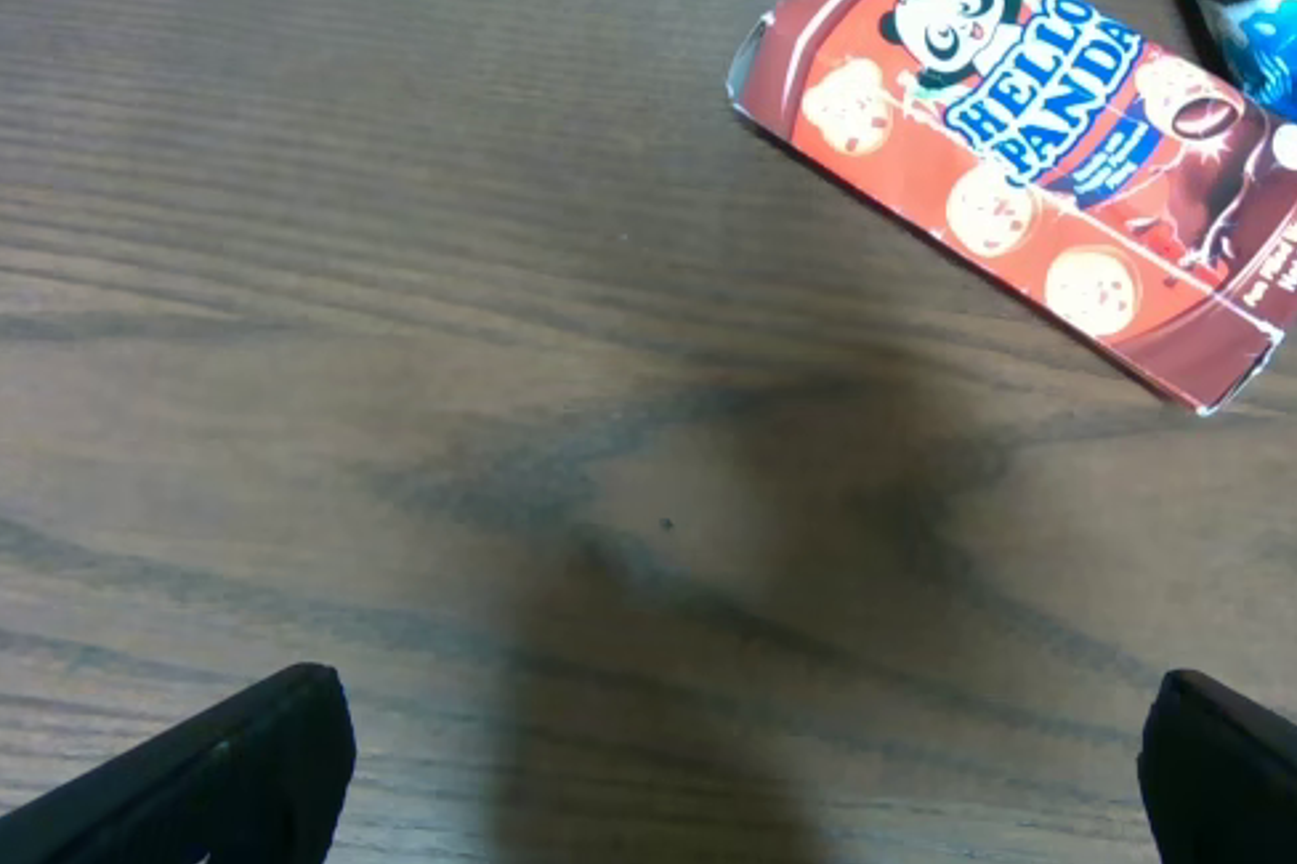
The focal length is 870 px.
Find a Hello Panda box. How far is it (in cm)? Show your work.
Position in the image: (1138, 198)
Opposite edges: (970, 262), (1118, 22)
Apparent size = √((1118 - 970)² + (262 - 22)²) = 282 px
Real size ≈ 6.7 cm
Distance from the camera = focal length × real size / apparent size = 870 × 6.7 / 282 = 20.7 cm
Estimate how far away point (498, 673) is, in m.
0.189
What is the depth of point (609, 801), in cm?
18.1
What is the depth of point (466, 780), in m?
0.181
